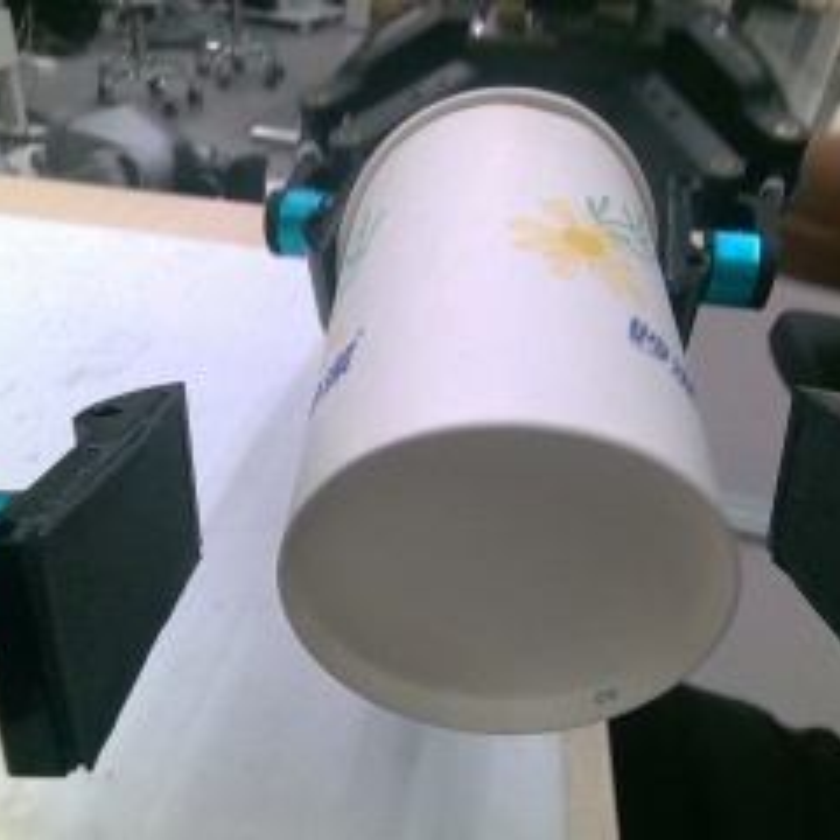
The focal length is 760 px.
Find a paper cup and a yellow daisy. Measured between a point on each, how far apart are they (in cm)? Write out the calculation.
Paper cup: pixel (505, 568), depth ≈ 9.1 cm
Yellow daisy: pixel (568, 236), depth ≈ 10.8 cm
Offset across the image ≈ 4.5 cm
Depth offset = 10.8 - 9.1 = 1.7 cm
Total distance = √(offset across the image² + depth offset²) = √(4.5² + 1.7²) = 4.8 cm
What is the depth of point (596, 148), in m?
0.138
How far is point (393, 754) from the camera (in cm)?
21.0
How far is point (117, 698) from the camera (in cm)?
8.1
